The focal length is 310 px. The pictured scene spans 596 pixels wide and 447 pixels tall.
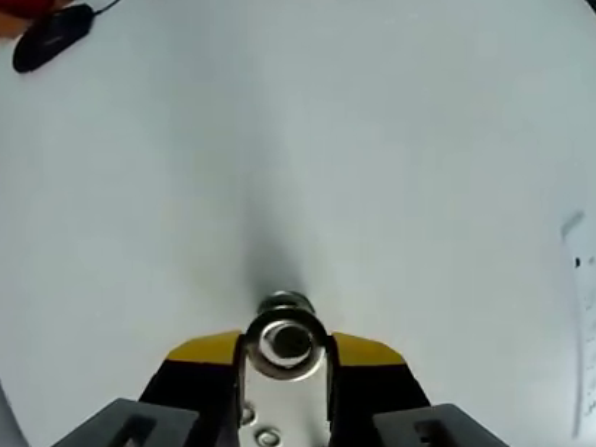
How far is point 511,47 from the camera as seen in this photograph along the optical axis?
9.79 inches

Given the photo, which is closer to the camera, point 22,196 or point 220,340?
point 220,340

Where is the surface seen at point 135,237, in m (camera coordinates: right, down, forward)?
(-0.114, 0.012, 0.195)

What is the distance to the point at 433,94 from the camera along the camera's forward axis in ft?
0.743

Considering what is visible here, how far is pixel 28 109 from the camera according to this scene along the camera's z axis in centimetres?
20.2

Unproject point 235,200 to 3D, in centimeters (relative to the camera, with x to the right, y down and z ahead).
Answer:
(-4.2, -1.5, 20.3)

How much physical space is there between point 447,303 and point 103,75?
342 millimetres

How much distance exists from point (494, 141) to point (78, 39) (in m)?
0.417

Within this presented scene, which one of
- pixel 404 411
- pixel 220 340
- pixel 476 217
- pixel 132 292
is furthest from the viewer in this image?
pixel 476 217

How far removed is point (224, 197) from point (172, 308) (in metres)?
0.085

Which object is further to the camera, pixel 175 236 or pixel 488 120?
pixel 488 120

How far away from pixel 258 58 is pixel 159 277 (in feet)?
0.603

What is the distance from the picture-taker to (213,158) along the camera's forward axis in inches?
8.12

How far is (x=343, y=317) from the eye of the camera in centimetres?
19.7

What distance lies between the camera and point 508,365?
7.84 inches

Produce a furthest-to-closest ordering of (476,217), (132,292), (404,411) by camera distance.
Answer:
1. (476,217)
2. (132,292)
3. (404,411)

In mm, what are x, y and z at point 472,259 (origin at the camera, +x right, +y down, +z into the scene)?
(135, 29, 209)

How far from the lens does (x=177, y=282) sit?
19.3 centimetres

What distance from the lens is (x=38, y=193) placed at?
0.192m

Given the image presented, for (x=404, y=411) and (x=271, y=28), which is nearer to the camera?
(x=404, y=411)

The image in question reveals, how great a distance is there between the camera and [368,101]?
0.724 feet

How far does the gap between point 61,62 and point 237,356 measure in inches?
12.77

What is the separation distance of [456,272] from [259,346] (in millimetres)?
158
